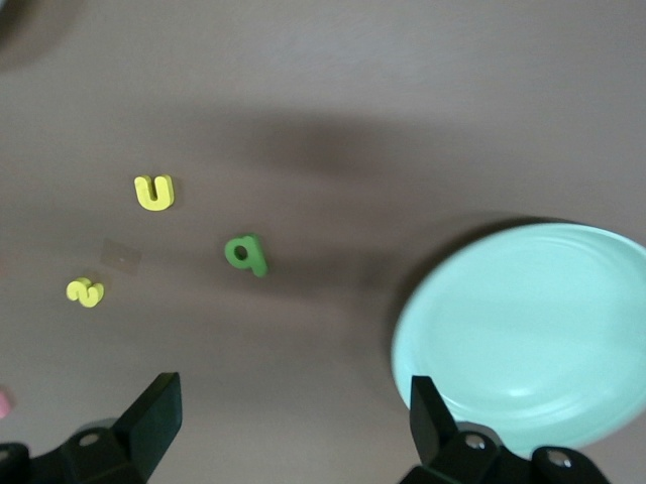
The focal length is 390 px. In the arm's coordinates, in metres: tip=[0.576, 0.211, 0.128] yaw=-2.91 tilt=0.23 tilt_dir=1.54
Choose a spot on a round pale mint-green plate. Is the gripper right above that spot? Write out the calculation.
Round pale mint-green plate: at (535, 332)
Spot straight below the gripper: (319, 264)
Offset right in the picture: about 0.162 m
Offset up in the picture: about -0.052 m
Picture right, in the arm's axes = (cos(yaw), sin(yaw)) = (cos(-2.91), sin(-2.91)) = (-0.973, -0.230)
Picture up, in the arm's axes = (-sin(yaw), cos(yaw)) = (0.230, -0.973)
Move = offset right * picture right + offset up * picture up = 0.162 * (-0.973, -0.230) + (-0.052) * (0.230, -0.973) = (-0.170, 0.013) m
New position = tip + move = (0.576, 0.211) + (-0.170, 0.013) = (0.406, 0.224) m
Distance to move = sqrt((-0.170)^2 + 0.013^2) = 0.170 m
Lined up (within 0.02 m)? 0.170 >= 0.02, so no
